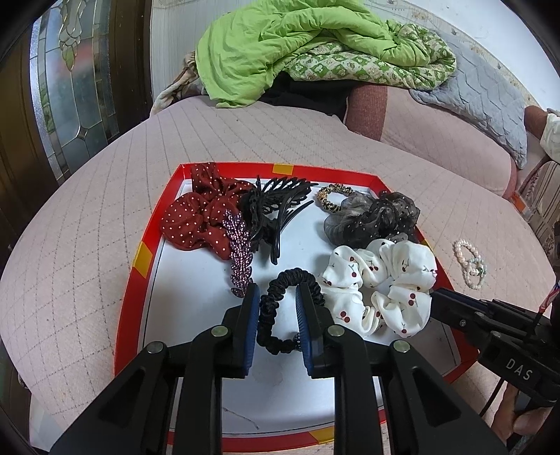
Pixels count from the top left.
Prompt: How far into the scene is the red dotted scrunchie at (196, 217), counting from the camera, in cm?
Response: Around 16.9 centimetres

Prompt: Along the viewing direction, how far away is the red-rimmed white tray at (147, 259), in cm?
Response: Around 14.9 centimetres

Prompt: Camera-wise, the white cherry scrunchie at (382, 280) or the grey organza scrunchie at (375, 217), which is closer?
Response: The white cherry scrunchie

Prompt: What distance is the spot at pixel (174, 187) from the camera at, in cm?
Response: Around 21.5 centimetres

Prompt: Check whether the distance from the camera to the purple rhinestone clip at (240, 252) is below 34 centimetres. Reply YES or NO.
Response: YES

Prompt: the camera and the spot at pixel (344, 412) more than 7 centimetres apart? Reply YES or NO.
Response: NO

